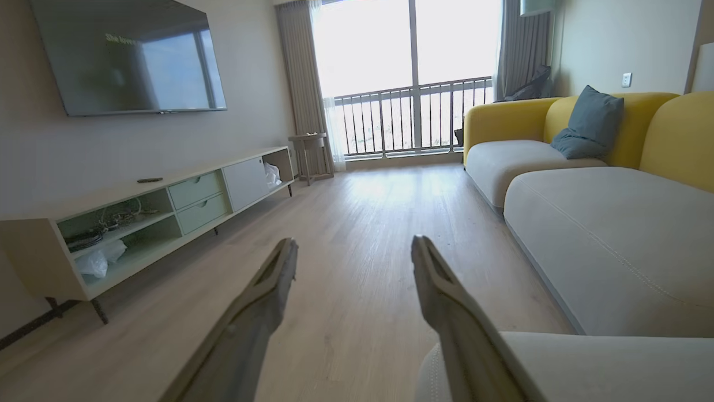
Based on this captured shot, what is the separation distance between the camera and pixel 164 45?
1.69 m

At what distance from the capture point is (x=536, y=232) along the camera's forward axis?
1.05 m

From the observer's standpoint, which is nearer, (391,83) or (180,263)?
(180,263)

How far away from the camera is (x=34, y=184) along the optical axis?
1.15 meters

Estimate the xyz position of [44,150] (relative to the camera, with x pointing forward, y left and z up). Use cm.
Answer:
(118.5, 138.7, 22.6)

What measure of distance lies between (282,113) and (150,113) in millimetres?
1604

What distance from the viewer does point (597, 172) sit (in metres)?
1.18

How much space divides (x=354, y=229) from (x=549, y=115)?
5.459 feet

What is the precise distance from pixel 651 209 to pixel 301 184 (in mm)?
2723

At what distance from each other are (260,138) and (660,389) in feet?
9.37

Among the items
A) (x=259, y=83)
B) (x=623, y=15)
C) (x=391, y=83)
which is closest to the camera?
(x=623, y=15)

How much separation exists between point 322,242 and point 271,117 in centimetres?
180.5

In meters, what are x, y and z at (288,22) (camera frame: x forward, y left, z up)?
(3.073, 0.753, 1.954)

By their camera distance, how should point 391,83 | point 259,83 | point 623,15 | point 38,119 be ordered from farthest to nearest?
point 391,83 → point 259,83 → point 623,15 → point 38,119

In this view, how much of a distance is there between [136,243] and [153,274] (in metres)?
0.19

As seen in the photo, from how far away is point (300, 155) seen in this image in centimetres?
319.4

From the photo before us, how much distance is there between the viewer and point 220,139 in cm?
222.1

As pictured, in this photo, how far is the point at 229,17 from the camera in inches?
93.03

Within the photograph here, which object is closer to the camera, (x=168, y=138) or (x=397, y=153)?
(x=168, y=138)

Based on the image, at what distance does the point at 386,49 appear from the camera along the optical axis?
3192 millimetres

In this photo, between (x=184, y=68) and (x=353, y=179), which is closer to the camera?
(x=184, y=68)

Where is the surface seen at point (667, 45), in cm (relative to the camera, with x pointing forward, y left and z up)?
(134.6, -154.2, 77.3)

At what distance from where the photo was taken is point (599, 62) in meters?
1.91
